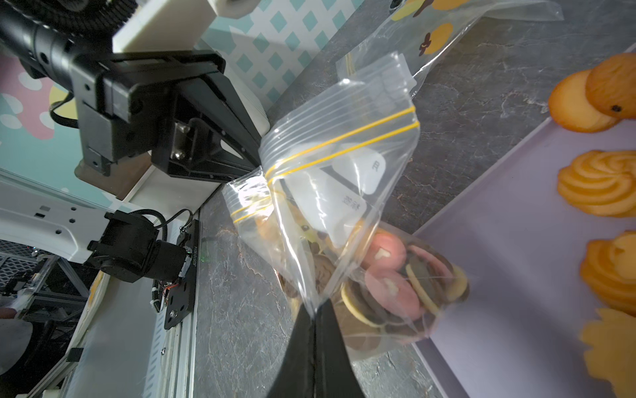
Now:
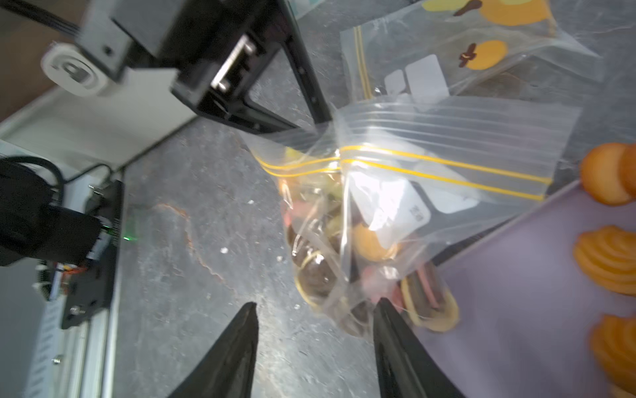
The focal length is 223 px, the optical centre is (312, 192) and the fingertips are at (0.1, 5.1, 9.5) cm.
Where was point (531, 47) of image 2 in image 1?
[472, 18]
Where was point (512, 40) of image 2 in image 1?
[457, 18]
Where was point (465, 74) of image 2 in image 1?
[424, 60]
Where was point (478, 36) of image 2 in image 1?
[432, 25]
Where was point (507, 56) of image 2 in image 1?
[454, 33]
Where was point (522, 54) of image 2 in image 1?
[465, 26]
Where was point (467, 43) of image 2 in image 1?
[424, 35]
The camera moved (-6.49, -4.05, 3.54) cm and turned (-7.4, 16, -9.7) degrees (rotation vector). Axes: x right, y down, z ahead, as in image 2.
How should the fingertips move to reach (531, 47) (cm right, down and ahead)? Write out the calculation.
Same point in image 1: (472, 18)
Lens distortion: small
Corrected for the turn = (472, 18) rotated by (7.4, -16, 9.7) degrees = (428, 25)
Disparity in x = 428 - 531 = -103 px
Pixels from centre = 428 - 312 = 116 px
Depth = (focal length * move right - pixels from centre * move ahead) / disparity = (223 * (-6.49) - 116 * 3.54) / (-103) = (-1447.27 - 410.64) / (-103) = -1857.91 / (-103) = 18.0 cm
Right of the camera ≈ 17.8 cm
Down from the camera ≈ -10.9 cm
From the fingertips = (right, down, depth) - fingertips = (17.8, -10.9, 18.0) - (0.1, 5.1, 9.5) = (17.7, -16.0, 8.5) cm
Between the fingers? no
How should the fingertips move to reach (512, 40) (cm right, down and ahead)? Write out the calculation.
Same point in image 1: (457, 18)
Lens distortion: small
Corrected for the turn = (457, 18) rotated by (7.4, -16, 9.7) degrees = (417, 20)
Disparity in x = 417 - 512 = -95 px
Pixels from centre = 417 - 312 = 105 px
Depth = (focal length * move right - pixels from centre * move ahead) / disparity = (223 * (-6.49) - 105 * 3.54) / (-95) = (-1447.27 - 371.7) / (-95) = -1818.97 / (-95) = 19.1 cm
Right of the camera ≈ 17.2 cm
Down from the camera ≈ -12.1 cm
From the fingertips = (right, down, depth) - fingertips = (17.2, -12.1, 19.1) - (0.1, 5.1, 9.5) = (17.1, -17.2, 9.6) cm
Between the fingers? no
